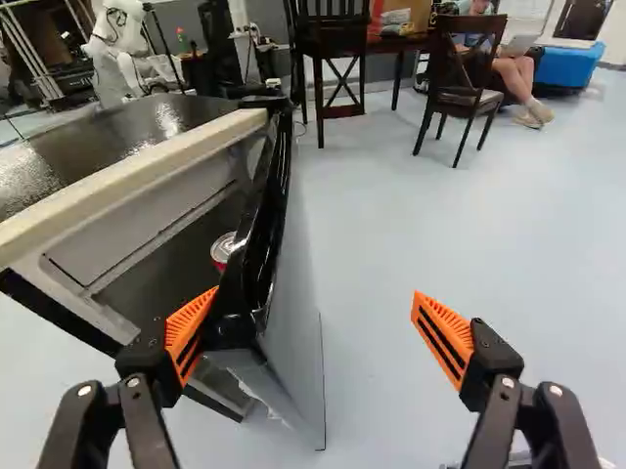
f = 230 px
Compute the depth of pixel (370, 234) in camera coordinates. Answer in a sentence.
Pixel (370, 234) sits about 4.3 ft away.

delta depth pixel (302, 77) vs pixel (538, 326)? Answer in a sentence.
Pixel (302, 77) is 4.7 ft farther back.

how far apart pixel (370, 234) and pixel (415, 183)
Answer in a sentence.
I'd say 2.2 ft.

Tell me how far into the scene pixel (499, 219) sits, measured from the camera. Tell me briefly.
Approximately 4.5 ft.

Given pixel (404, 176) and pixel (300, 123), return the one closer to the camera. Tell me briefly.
Pixel (404, 176), I think.

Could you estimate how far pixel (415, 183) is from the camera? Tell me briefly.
5.5 ft.

